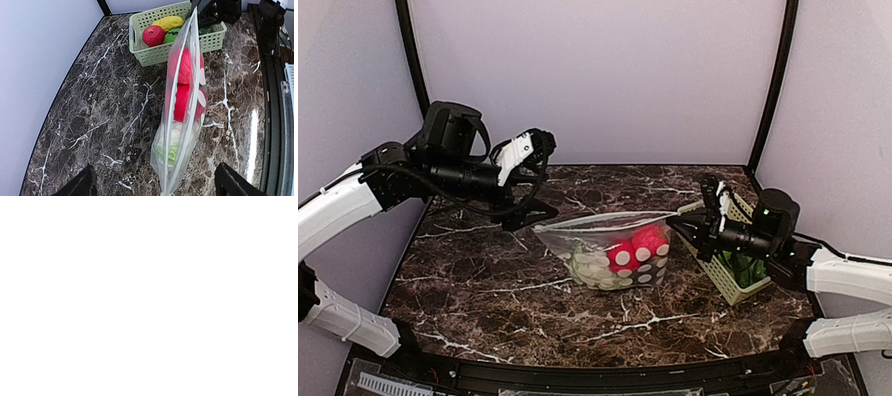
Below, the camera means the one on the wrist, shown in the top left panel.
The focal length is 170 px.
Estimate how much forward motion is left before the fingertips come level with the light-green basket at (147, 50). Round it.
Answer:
41 cm
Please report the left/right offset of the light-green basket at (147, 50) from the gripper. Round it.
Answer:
left 2 cm
